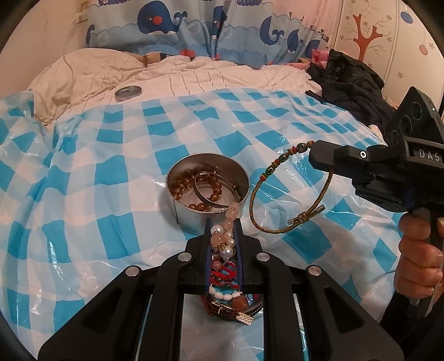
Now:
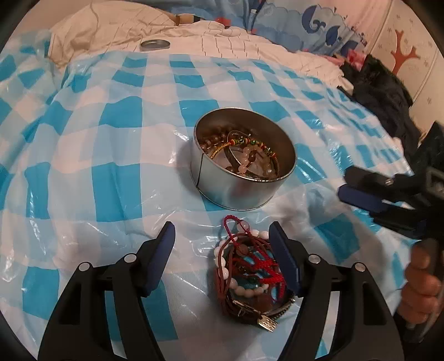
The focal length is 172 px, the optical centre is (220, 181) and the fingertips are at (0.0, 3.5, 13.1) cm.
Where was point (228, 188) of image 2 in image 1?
[198, 221]
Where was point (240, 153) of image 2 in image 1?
[210, 189]
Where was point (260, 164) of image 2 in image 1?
[228, 194]
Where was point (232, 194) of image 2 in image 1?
[202, 224]
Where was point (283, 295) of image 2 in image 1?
[257, 296]
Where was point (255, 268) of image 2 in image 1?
[229, 277]
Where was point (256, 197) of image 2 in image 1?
[222, 224]
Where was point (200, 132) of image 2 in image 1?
[173, 178]
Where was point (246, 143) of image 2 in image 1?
[213, 180]
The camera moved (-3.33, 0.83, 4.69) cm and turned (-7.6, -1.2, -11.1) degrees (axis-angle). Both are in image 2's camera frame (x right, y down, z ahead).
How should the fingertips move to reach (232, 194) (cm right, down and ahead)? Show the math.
Same point in image 1: (202, 224)
Lens distortion: small
Without the rotation = (202, 224) rotated by (7.6, 1.2, 11.1) degrees = (200, 197)
Disparity in x = 200 - 232 = -32 px
Pixels from centre = 200 - 220 = -20 px
Depth = (focal length * move right - pixels from centre * move ahead) / disparity = (172 * (-3.33) - (-20) * 4.69) / (-32) = (-572.76 - (-93.8)) / (-32) = -478.96 / (-32) = 15.0 cm
Right of the camera = (x - centre x) * depth / focal length = (232 - 220) * 15.0 / 172 = 1.0 cm
Down from the camera = (y - centre y) * depth / focal length = (194 - 181) * 15.0 / 172 = 1.1 cm
From the fingertips = (right, down, depth) - fingertips = (1.0, 1.1, 15.0) - (0.0, 3.5, 13.1) = (1.0, -2.4, 1.9) cm
Would closing now pinch that exact spot? no
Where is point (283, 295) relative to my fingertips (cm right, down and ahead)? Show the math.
Same point in image 1: (257, 296)
Lens distortion: too large to triangulate
Depth by eye: about 11.5 cm
Right of the camera: about 5.3 cm
Down from the camera: about 9.8 cm
From the fingertips = (right, down, depth) - fingertips = (5.3, 9.8, 11.5) - (0.0, 3.5, 13.1) = (5.3, 6.3, -1.6) cm
Would closing now pinch that exact spot? no
